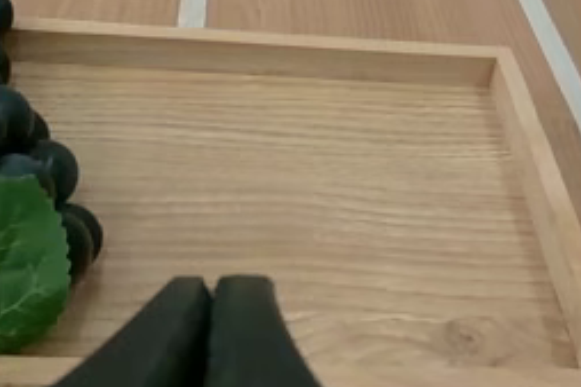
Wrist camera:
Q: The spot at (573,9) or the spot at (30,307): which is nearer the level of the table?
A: The one that's lower is the spot at (573,9).
